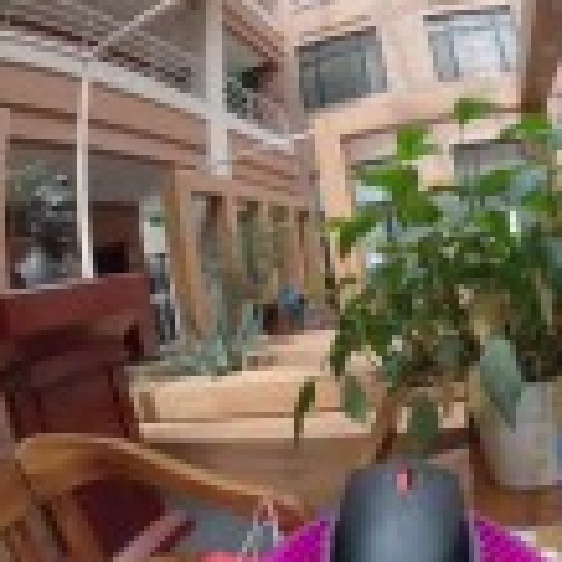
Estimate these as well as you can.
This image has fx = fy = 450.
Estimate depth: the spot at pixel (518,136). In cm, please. I'd say 84.4 centimetres.
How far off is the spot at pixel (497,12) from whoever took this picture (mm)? Close to 5621 millimetres.
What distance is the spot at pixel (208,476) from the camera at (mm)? The spot at pixel (208,476) sits about 893 millimetres away.
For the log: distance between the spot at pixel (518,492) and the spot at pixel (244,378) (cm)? Estimated: 183.9 centimetres.
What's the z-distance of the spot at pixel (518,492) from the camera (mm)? It's roughly 849 millimetres from the lens.
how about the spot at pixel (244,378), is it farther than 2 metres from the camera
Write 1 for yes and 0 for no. 1
